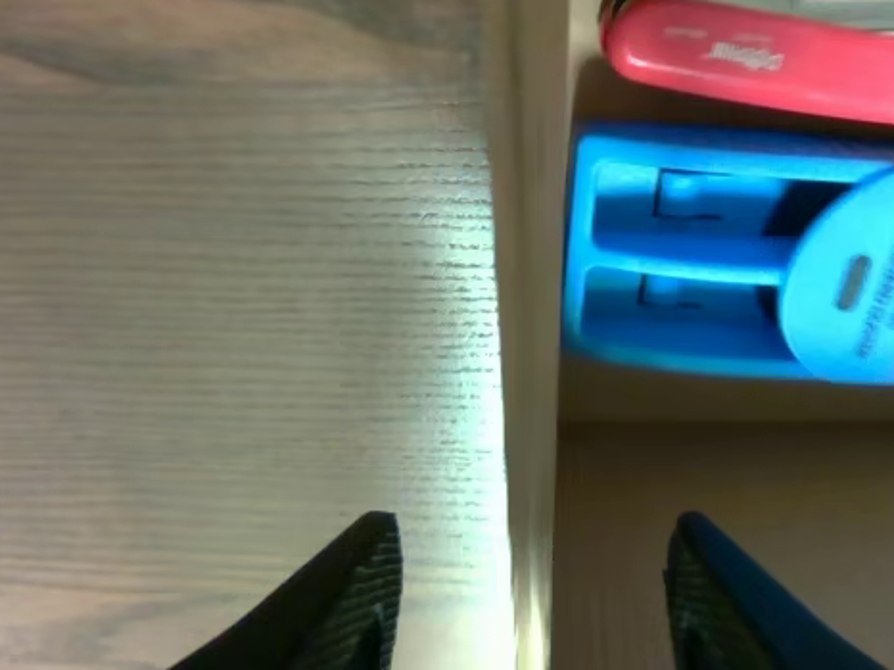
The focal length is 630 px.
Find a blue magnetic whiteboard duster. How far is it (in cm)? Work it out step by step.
Location: (785, 256)
Edge pixels: (847, 383), (862, 145)
Size in pixels = sqrt((862 - 847)^2 + (383 - 145)^2) = 238 px
Actual size: about 5.2 cm
Depth = focal length * actual size / size in pixels = 630 * 5.2 / 238 = 13.8 cm
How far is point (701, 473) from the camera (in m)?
0.17
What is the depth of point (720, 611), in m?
0.07
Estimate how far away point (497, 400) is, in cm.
18.1
